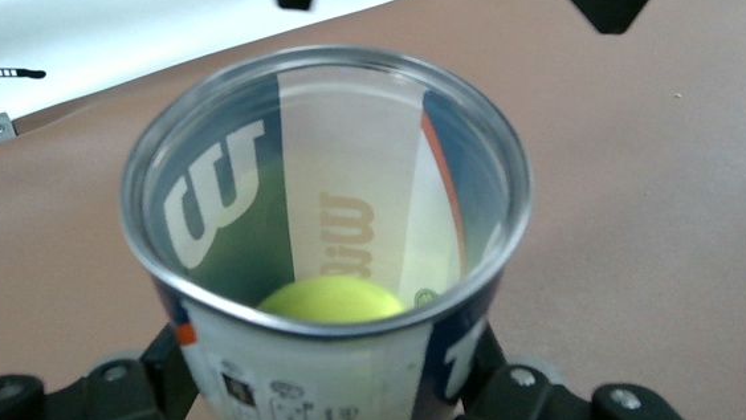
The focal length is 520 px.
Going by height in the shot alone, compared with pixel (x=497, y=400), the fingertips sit higher.
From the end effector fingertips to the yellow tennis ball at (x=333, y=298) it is 0.6 inches.
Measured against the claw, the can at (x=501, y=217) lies right.
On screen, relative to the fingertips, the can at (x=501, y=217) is higher.
